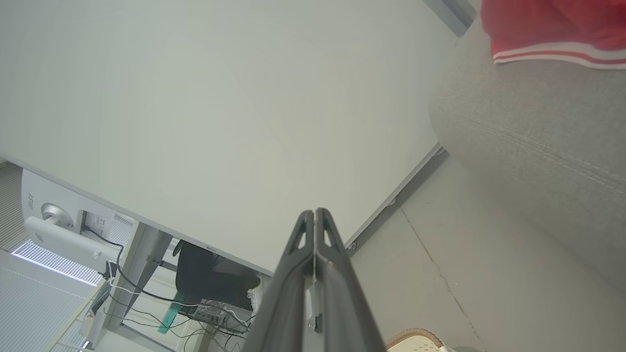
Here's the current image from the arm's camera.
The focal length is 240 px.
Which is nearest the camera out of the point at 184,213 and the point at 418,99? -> The point at 418,99
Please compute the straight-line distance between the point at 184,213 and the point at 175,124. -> Approximately 28.4 centimeters
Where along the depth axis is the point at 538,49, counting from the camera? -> Approximately 20.3 centimeters
